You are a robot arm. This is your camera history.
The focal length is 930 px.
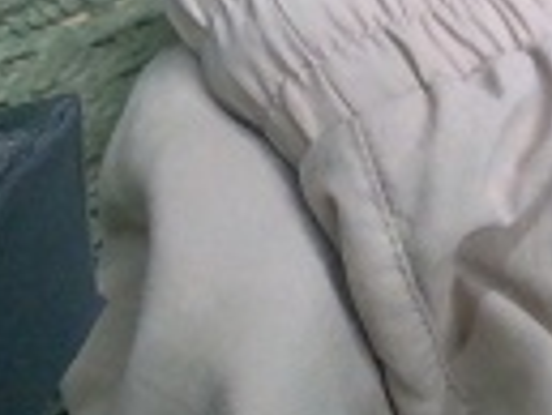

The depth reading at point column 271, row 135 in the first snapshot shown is 5.8in.
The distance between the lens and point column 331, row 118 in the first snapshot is 5.7in.
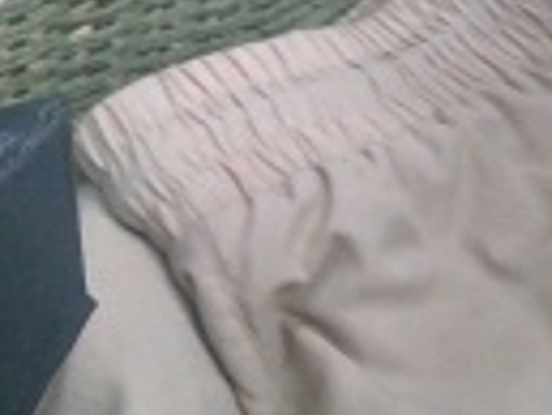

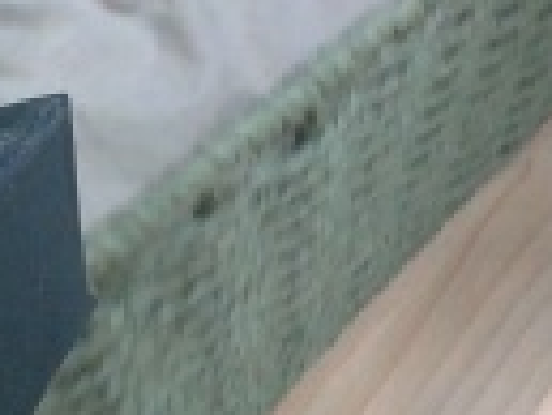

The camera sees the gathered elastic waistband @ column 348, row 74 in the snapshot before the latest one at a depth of 10.9in.
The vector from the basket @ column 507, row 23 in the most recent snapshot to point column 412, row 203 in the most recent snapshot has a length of 2.1in.
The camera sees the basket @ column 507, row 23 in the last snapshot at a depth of 8.7in.
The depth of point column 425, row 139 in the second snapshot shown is 10.6in.
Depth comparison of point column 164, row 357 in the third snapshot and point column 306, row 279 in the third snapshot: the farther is point column 306, row 279 in the third snapshot.
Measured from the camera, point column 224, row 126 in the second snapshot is 9.7in away.
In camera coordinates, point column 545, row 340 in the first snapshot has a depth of 5.6in.
